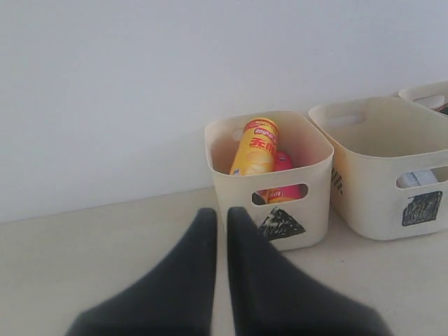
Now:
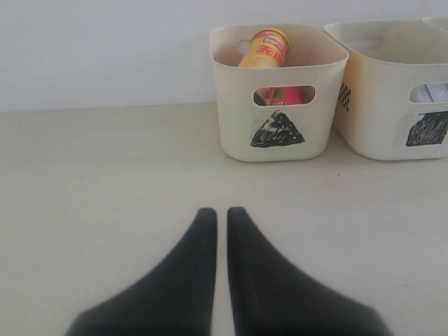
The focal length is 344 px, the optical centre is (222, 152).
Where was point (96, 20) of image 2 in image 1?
[100, 129]
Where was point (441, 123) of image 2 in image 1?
[431, 203]
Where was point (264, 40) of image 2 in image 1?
[256, 132]
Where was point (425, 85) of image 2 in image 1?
[409, 172]
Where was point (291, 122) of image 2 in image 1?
[290, 216]
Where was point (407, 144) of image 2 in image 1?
[403, 224]
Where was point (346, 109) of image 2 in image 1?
[340, 192]
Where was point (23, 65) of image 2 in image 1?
[34, 175]
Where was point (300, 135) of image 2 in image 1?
[300, 226]
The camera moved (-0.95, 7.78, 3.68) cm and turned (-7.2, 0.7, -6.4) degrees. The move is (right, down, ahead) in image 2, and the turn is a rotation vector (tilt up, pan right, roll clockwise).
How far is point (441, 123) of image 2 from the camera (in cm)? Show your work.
Match in image 1: (431, 203)
Lens distortion: small
With the camera's turn undone = (431, 203) rotated by (7.2, -0.7, 6.4) degrees = (418, 181)
Shift in y = 181 - 123 = 58 px
Pixels from centre = 181 - 152 = 29 px
Depth = (focal length * move down - pixels from centre * move ahead) / shift = (344 * 7.78 - 29 * 3.68) / 58 = (2676.32 - 106.72) / 58 = 2569.6 / 58 = 44.3 cm
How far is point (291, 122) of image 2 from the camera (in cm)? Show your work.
Match in image 1: (290, 216)
Lens distortion: small
With the camera's turn undone = (290, 216) rotated by (7.2, -0.7, 6.4) degrees = (280, 179)
Shift in y = 179 - 122 = 57 px
Pixels from centre = 179 - 152 = 27 px
Depth = (focal length * move down - pixels from centre * move ahead) / shift = (344 * 7.78 - 27 * 3.68) / 57 = (2676.32 - 99.36) / 57 = 2576.96 / 57 = 45.2 cm
